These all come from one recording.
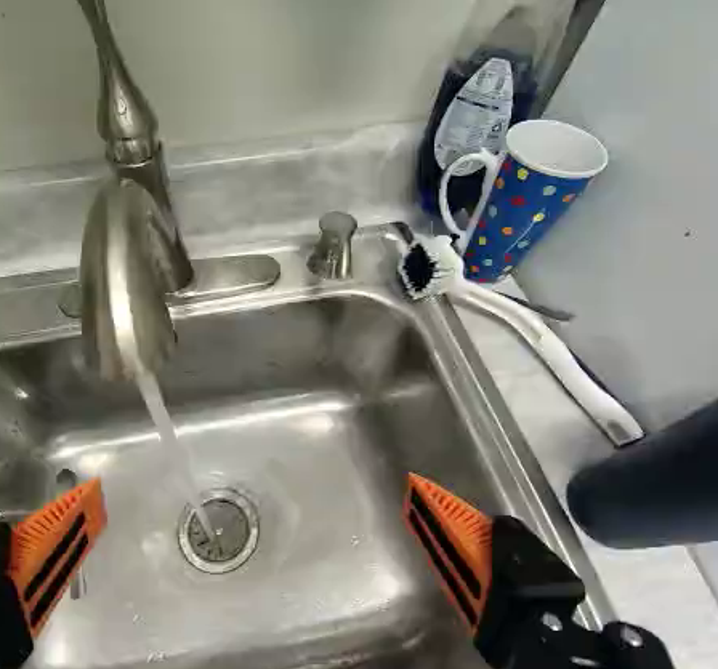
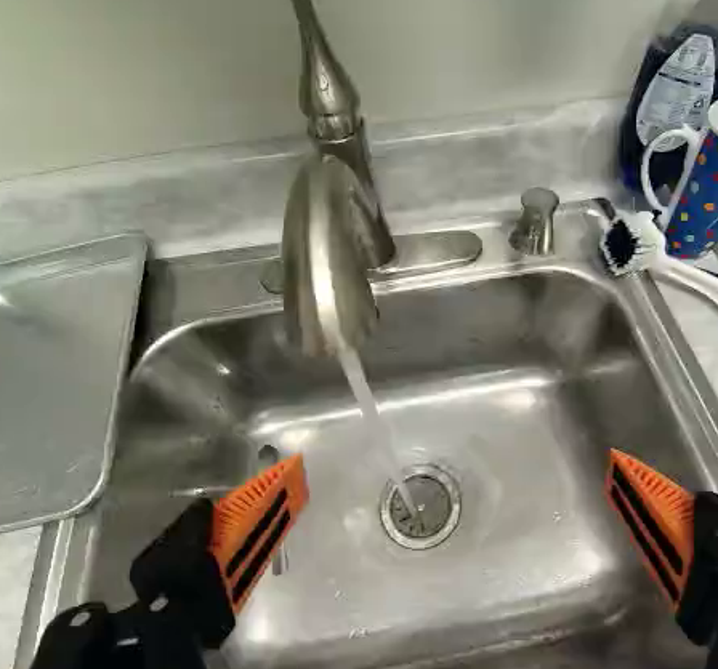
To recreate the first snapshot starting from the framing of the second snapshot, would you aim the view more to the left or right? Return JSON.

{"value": "right"}

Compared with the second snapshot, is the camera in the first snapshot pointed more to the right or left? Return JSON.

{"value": "right"}

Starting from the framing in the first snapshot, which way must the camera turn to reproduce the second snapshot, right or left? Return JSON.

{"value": "left"}

